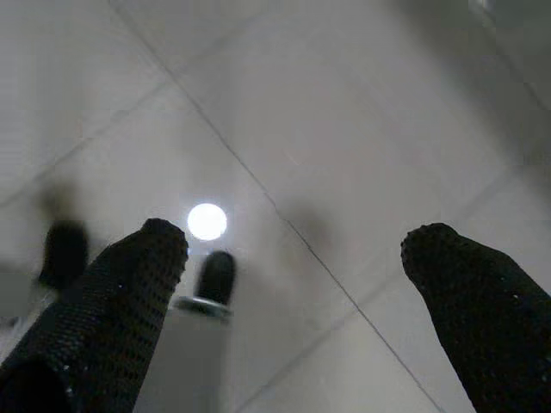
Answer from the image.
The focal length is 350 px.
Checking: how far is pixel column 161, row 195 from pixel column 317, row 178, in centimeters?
28.6 centimeters.
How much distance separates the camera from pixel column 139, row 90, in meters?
0.633 meters.
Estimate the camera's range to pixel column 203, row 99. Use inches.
25.2 inches.
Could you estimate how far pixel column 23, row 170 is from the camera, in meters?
0.604 meters.
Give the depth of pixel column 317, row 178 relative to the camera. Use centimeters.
65.9 centimeters.
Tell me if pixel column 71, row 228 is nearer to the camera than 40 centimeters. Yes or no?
No.
